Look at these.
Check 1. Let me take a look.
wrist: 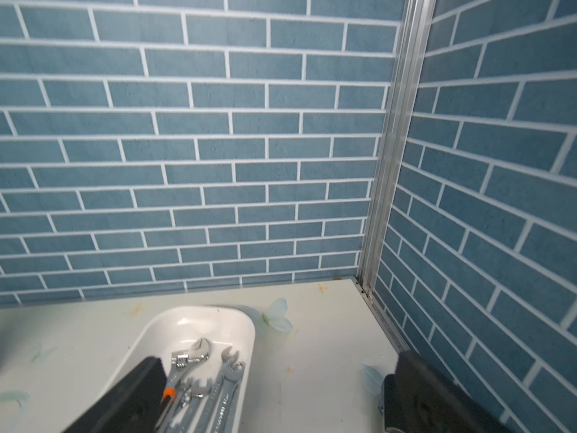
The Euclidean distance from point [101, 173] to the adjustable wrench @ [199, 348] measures 13 inches.
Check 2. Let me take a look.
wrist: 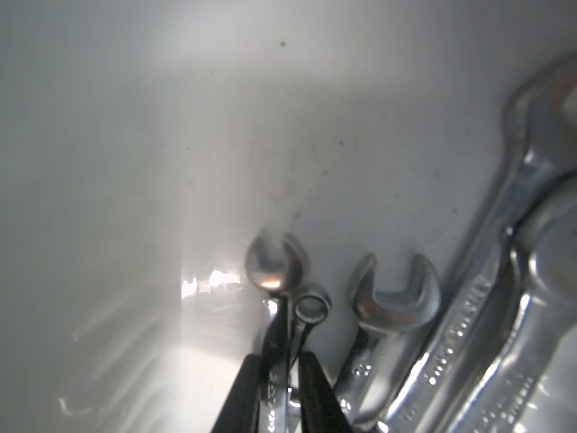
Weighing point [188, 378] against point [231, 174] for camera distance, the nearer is point [231, 174].
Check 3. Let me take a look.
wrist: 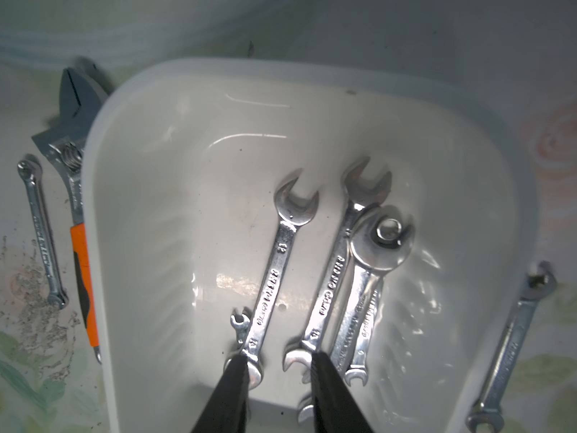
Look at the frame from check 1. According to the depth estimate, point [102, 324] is 17 inches from the camera.
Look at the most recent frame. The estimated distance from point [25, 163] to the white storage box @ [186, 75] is 7 inches.
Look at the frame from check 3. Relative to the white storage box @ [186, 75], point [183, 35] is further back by 2 inches.
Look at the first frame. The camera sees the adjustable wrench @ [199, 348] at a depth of 15 inches.
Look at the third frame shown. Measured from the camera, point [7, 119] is 6 inches away.
